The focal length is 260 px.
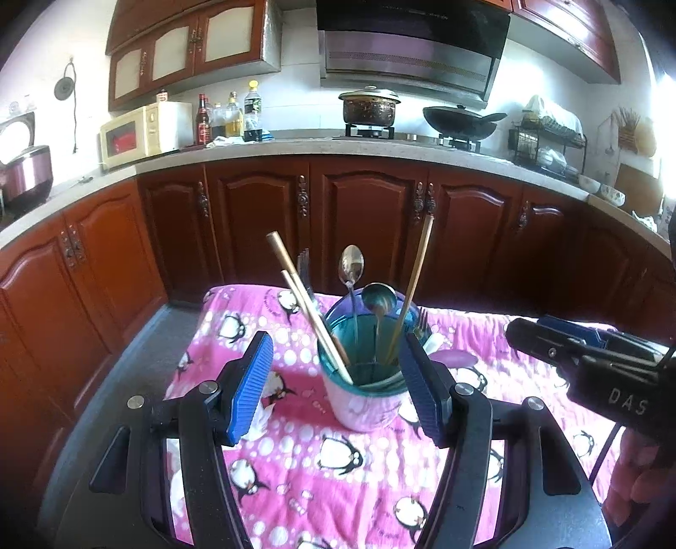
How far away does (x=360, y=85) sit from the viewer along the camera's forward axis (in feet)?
3.480

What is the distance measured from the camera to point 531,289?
952 millimetres

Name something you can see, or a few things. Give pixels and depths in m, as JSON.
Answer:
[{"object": "pot", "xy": [369, 108], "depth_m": 0.823}, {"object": "microwave", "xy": [144, 133], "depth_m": 0.880}, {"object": "wok", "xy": [463, 120], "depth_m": 0.785}, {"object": "single wooden stick", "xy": [420, 259], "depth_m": 0.267}, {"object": "fork", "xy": [303, 264], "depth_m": 0.240}, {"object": "pink penguin cloth", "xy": [296, 465], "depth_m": 0.234}]

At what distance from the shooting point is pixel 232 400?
2.81 inches

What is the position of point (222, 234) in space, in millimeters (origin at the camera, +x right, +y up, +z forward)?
(-446, 167, 966)

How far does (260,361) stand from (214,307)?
0.377 metres

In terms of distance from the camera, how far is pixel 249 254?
1.006 meters

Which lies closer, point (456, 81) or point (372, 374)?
point (372, 374)

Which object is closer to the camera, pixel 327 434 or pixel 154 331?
pixel 327 434

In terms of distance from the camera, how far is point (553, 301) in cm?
96.4

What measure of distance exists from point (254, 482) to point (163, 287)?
1235mm

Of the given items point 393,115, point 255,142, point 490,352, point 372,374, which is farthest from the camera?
point 393,115

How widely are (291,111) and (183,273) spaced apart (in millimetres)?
989

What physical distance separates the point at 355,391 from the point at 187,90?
1732mm

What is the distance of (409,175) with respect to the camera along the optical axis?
0.790m

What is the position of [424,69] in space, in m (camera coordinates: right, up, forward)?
(0.441, 1.010, 0.913)

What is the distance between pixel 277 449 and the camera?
0.818 ft

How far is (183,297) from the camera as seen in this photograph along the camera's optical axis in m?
1.175
